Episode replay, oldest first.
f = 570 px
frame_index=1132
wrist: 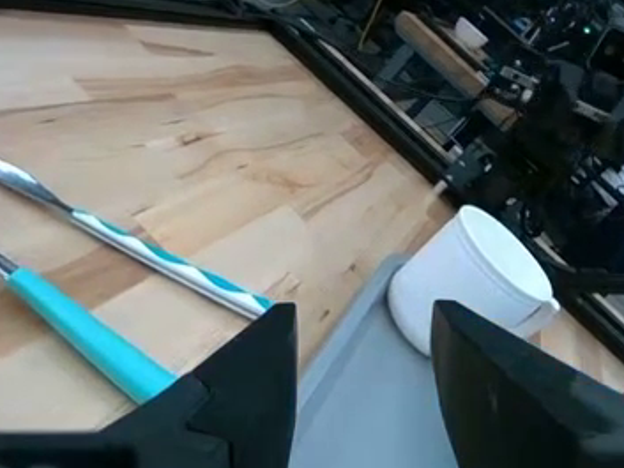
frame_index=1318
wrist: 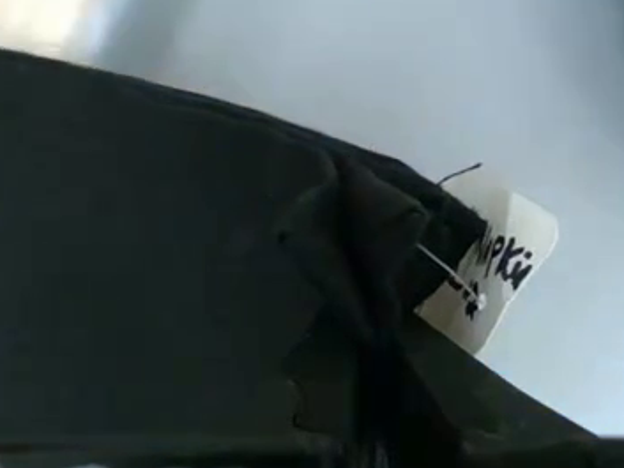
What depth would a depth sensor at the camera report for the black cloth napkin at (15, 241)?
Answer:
16.5 centimeters.
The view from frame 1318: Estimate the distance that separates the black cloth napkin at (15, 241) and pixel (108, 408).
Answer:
5.6 centimeters.
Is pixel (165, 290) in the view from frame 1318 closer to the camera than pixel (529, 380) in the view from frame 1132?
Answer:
No.
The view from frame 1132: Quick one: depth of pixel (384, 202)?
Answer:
58.2 centimeters.
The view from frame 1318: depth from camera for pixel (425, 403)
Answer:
7.0 centimeters.
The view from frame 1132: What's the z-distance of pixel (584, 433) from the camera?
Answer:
6.0 centimeters.
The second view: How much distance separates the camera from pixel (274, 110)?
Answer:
18.1 centimeters.
